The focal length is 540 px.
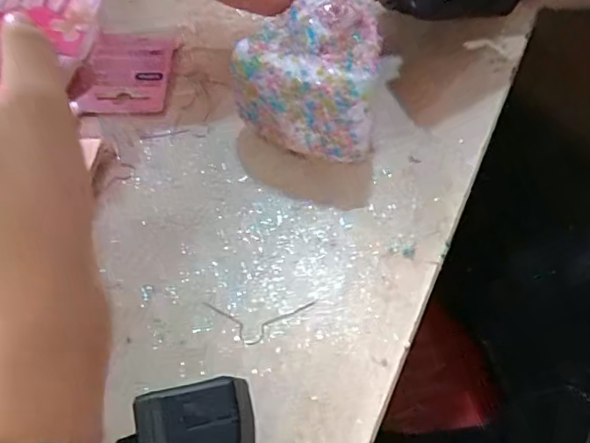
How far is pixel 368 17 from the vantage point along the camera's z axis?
0.24 m

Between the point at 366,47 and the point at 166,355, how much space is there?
0.15 m

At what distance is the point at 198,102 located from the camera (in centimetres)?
29.2

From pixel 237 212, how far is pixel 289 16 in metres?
0.09

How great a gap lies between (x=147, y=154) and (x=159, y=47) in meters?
0.08

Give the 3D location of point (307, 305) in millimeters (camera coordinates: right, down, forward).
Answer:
(5, 35, 222)

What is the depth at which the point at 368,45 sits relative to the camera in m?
0.23

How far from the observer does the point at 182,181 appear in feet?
0.84

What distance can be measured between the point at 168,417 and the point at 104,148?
0.16 metres

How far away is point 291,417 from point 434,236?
3.94 inches

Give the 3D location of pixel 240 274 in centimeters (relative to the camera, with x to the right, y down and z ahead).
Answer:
(-2.4, 2.3, 23.1)

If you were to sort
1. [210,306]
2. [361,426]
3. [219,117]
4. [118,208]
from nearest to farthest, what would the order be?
[361,426]
[210,306]
[118,208]
[219,117]

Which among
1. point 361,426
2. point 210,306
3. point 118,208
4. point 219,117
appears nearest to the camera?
point 361,426

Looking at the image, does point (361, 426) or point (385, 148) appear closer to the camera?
point (361, 426)

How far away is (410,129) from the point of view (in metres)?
0.28

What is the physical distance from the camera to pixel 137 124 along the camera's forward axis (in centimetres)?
27.9

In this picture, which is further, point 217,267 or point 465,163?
point 465,163

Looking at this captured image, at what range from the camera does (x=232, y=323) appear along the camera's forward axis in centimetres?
21.7

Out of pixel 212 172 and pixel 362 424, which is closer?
pixel 362 424

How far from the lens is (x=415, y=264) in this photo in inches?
9.14

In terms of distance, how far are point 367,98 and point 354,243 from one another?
0.06 metres

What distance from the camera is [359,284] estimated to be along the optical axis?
0.23 metres

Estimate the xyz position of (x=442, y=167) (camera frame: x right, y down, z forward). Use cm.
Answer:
(7.2, -2.6, 26.3)
